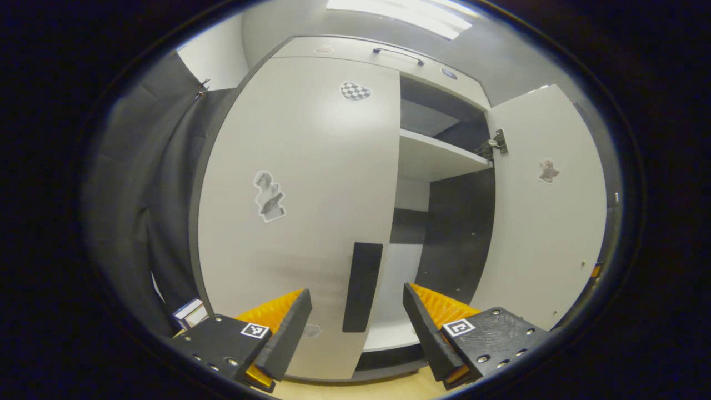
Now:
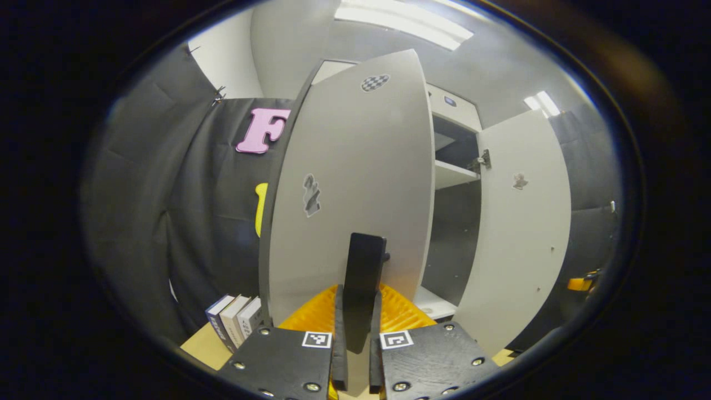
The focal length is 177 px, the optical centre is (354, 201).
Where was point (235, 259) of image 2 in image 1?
hidden
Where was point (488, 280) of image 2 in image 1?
[496, 298]
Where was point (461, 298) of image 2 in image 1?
hidden
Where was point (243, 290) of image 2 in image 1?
hidden
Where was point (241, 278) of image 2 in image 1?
hidden
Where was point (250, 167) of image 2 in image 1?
hidden
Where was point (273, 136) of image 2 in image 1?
hidden
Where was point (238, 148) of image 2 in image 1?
hidden
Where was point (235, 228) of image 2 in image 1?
hidden
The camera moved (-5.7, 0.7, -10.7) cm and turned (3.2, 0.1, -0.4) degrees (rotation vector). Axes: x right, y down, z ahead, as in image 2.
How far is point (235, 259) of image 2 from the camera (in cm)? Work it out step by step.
Same point in image 1: hidden, so can't triangulate
Depth by eye ≈ 61.5 cm
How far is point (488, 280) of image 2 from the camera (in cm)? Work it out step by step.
Same point in image 1: (496, 298)
Lens distortion: too large to triangulate
Depth by eye ≈ 30.7 cm
